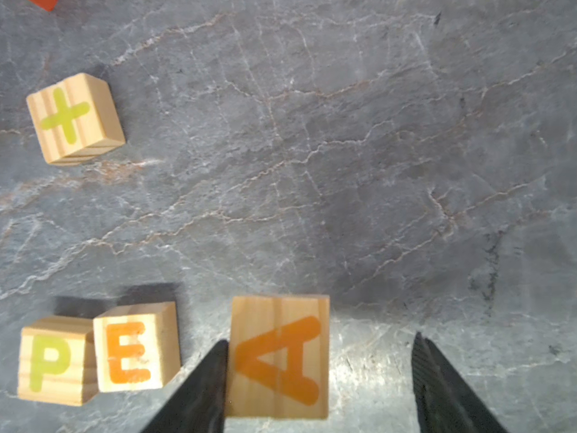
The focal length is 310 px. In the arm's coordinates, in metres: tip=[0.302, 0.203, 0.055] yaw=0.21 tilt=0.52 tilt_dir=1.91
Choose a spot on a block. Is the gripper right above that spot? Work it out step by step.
Block: at (280, 327)
Going straight down, the gripper lands at: (320, 360)
Offset right in the image ≈ -0.010 m
Offset up in the image ≈ 0.014 m
Image right, in the arm's axes = (cos(yaw), sin(yaw)) = (cos(0.21), sin(0.21)) = (0.978, 0.208)
Image up, in the arm's axes = (-sin(yaw), cos(yaw)) = (-0.208, 0.978)
Move = offset right × image right + offset up × image up = -0.010 × (0.978, 0.208) + 0.014 × (-0.208, 0.978) = (-0.013, 0.012) m
Target = tip + move = (0.302, 0.203) + (-0.013, 0.012) = (0.289, 0.215) m
Length of the move = √((-0.013)² + 0.012²) = 0.018 m
Lined up (within 0.02 m)? 0.018 < 0.02, so yes
